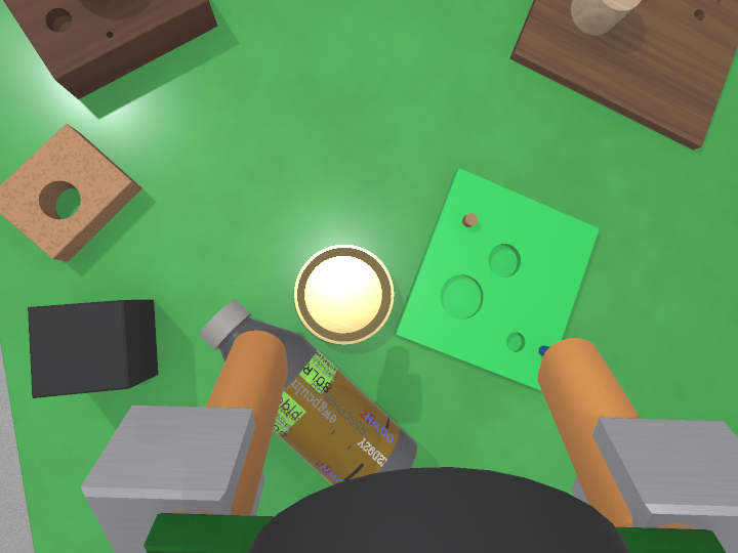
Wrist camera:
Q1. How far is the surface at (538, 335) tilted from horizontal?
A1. 0 degrees.

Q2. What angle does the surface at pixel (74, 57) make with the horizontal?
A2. 0 degrees.

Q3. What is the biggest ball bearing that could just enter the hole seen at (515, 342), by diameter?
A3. 0.6 inches.

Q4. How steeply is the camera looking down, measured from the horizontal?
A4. 82 degrees.

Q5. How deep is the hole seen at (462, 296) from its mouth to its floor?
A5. 0.2 inches.

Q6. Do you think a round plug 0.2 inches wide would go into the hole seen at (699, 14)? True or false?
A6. True.

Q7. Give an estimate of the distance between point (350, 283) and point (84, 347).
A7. 6.2 inches.

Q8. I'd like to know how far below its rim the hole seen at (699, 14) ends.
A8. 0.2 inches.

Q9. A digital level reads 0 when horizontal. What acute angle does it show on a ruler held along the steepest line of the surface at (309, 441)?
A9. 28 degrees.

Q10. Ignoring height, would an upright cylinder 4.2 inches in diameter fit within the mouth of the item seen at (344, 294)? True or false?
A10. False.

